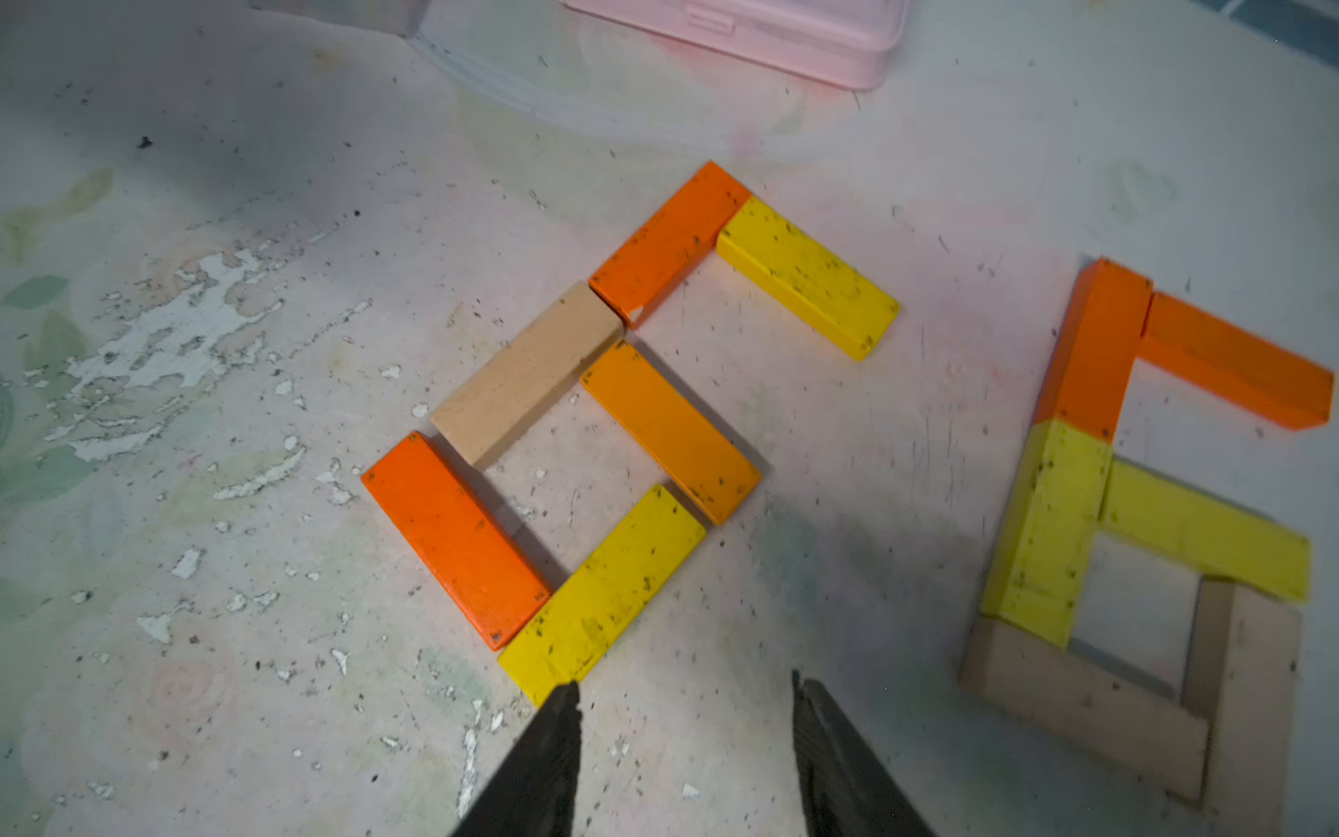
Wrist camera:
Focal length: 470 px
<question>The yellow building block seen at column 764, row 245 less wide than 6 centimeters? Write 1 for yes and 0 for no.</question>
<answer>1</answer>
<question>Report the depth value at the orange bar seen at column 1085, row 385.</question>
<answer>219 millimeters</answer>
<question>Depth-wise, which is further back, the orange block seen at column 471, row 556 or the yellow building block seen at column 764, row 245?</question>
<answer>the yellow building block</answer>
